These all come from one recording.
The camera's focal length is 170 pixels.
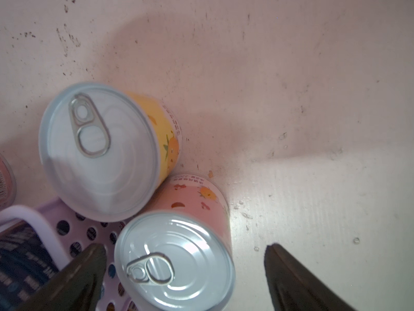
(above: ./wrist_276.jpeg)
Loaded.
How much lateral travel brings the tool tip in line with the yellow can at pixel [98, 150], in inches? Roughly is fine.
Left 2 inches

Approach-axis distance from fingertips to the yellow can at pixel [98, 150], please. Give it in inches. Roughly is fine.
Roughly 1 inch

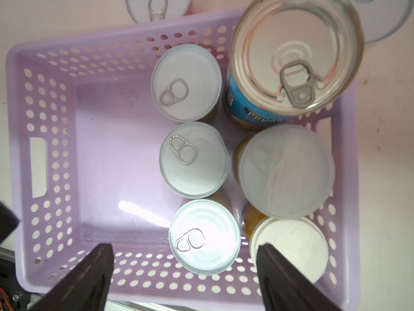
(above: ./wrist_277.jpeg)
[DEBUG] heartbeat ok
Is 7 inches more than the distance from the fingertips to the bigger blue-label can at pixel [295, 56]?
Yes

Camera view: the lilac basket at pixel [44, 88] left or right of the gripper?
Left

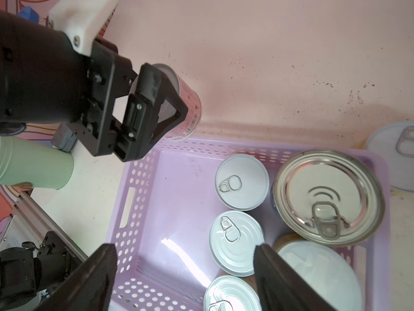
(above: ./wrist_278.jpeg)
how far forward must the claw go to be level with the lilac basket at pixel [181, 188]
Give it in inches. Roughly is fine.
Roughly 9 inches

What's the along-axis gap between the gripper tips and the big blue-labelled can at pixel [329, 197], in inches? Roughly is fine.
Roughly 3 inches

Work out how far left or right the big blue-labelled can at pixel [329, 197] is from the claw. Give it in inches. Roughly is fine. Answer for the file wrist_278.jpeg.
Right 5 inches

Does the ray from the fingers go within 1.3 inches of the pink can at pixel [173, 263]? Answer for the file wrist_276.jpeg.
Yes

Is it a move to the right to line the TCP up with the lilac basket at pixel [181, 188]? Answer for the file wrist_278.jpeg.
No

